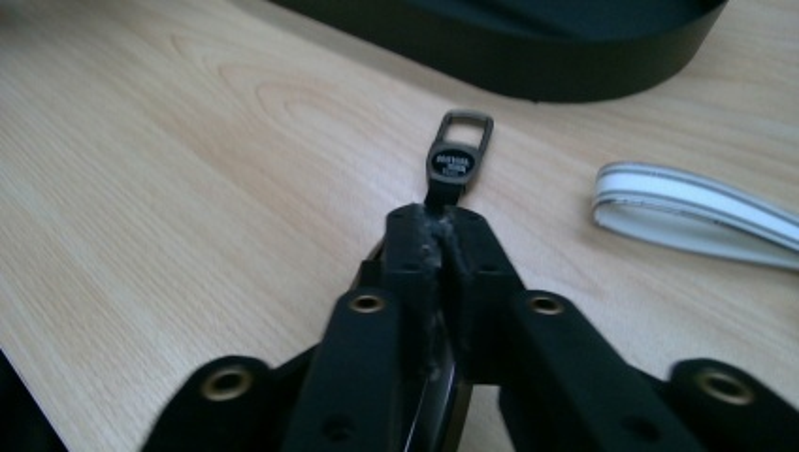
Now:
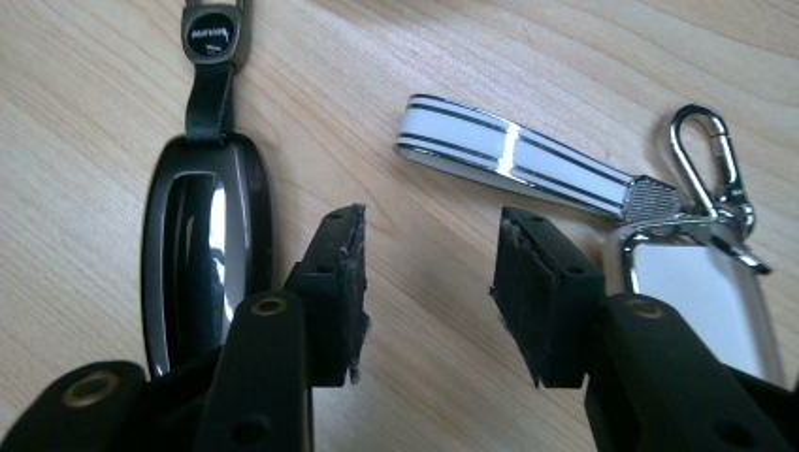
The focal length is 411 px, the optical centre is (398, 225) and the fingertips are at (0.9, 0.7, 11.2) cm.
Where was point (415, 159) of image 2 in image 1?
[610, 224]
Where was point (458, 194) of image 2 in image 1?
[655, 260]
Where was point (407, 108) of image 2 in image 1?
[599, 178]
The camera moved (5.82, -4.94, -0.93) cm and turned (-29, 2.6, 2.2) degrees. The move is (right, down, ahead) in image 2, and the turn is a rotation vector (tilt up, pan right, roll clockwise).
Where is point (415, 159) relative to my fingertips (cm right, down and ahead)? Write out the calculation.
Same point in image 1: (610, 224)
Lens distortion: small
Without the rotation = (610, 224) rotated by (29, -2.6, -2.2) degrees = (611, -11)
Shift in x = 611 - 415 = 196 px
Pixels from centre = 611 - 398 = 213 px
Depth = (focal length * move right - pixels from centre * move ahead) / shift = (411 * 5.82 - 213 * (-0.93)) / 196 = (2392.02 - (-198.09)) / 196 = 2590.11 / 196 = 13.2 cm
Right of the camera = (x - centre x) * depth / focal length = (415 - 398) * 13.2 / 411 = 0.5 cm
Down from the camera = (y - centre y) * depth / focal length = (159 - 225) * 13.2 / 411 = -2.1 cm
From the fingertips = (right, down, depth) - fingertips = (0.5, -2.1, 13.2) - (0.9, 0.7, 11.2) = (-0.4, -2.8, 2.0) cm
If I closed now, would that point be between the fingertips? no
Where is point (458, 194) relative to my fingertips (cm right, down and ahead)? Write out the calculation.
Same point in image 1: (655, 260)
Lens distortion: small
Without the rotation = (655, 260) rotated by (29, -2.6, -2.2) degrees = (650, 32)
Shift in x = 650 - 458 = 192 px
Pixels from centre = 650 - 398 = 252 px
Depth = (focal length * move right - pixels from centre * move ahead) / shift = (411 * 5.82 - 252 * (-0.93)) / 192 = (2392.02 - (-234.36)) / 192 = 2626.38 / 192 = 13.7 cm
Right of the camera = (x - centre x) * depth / focal length = (458 - 398) * 13.7 / 411 = 2.0 cm
Down from the camera = (y - centre y) * depth / focal length = (194 - 225) * 13.7 / 411 = -1.0 cm
From the fingertips = (right, down, depth) - fingertips = (2.0, -1.0, 13.7) - (0.9, 0.7, 11.2) = (1.1, -1.7, 2.5) cm
If I closed now, would that point be between the fingertips? no
